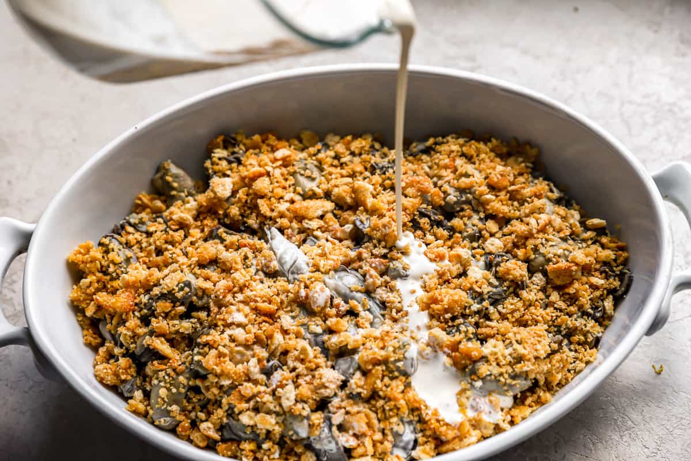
By my estimate, the gray oyster at (287, 256) is 0.422 metres from the camera.
The surface at (497, 136) is at a depth of 0.468 metres.
The surface at (62, 41) lies at roughly 0.332 metres from the camera.
